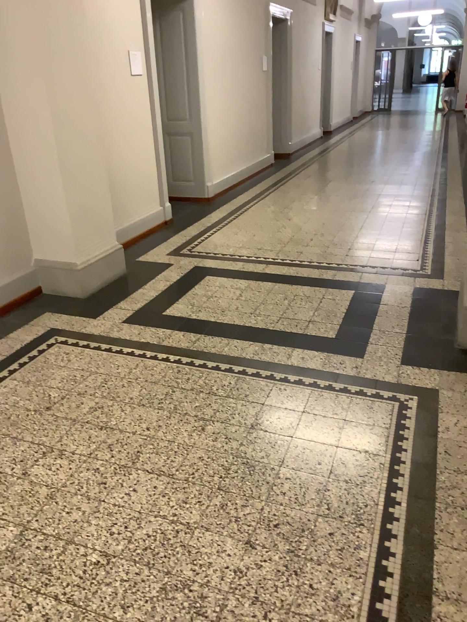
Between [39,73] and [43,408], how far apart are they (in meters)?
2.15

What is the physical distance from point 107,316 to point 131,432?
1379 mm

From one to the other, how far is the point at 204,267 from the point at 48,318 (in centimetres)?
139

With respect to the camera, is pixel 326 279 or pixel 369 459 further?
pixel 326 279

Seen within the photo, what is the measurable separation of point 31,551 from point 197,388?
3.72 feet

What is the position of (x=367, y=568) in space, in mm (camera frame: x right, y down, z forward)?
(437, 855, 1703)

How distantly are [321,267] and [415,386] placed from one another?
1.83 meters

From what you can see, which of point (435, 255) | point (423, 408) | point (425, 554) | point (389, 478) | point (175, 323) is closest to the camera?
point (425, 554)

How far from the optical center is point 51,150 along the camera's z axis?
3502 mm

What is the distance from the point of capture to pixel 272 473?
6.97 feet

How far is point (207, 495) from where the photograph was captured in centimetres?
202

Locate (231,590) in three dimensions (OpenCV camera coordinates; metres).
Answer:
(-0.01, 0.89, 1.64)

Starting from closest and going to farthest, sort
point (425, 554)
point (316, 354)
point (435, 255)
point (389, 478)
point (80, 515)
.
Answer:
point (425, 554), point (80, 515), point (389, 478), point (316, 354), point (435, 255)

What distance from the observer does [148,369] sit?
292 centimetres

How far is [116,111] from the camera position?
459 centimetres

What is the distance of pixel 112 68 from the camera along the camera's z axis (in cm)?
434

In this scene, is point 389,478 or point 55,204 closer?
point 389,478

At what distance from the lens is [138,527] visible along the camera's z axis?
6.18 feet

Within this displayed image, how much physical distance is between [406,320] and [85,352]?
6.73 feet

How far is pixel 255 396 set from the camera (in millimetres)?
2650

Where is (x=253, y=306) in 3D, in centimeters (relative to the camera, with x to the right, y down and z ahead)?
(13, -2, 368)

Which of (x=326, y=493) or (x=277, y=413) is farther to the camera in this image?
(x=277, y=413)

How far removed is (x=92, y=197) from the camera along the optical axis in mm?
3934
